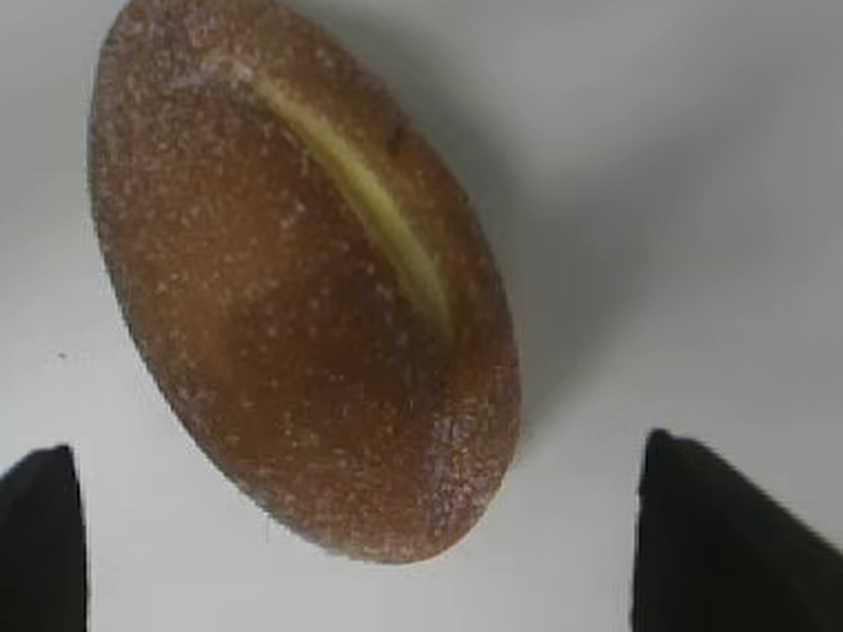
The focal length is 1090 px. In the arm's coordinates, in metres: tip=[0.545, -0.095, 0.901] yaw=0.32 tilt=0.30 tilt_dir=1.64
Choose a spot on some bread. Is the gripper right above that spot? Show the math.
Bread: at (285, 284)
Spot straight below the gripper: (327, 404)
Gap right in the picture ≈ -0.006 m
Gap up in the picture ≈ 0.019 m
Picture right, in the arm's axes = (cos(yaw), sin(yaw)) = (cos(0.32), sin(0.32)) = (0.949, 0.315)
Picture up, in the arm's axes = (-sin(yaw), cos(yaw)) = (-0.315, 0.949)
Move = gap right × picture right + gap up × picture up = -0.006 × (0.949, 0.315) + 0.019 × (-0.315, 0.949) = (-0.012, 0.016) m
New position = tip + move = (0.545, -0.095) + (-0.012, 0.016) = (0.533, -0.079) m
Length of the move = √((-0.012)² + 0.016²) = 0.02000 m
Lined up (within 0.02 m)? 0.02000 ≥ 0.02, so no
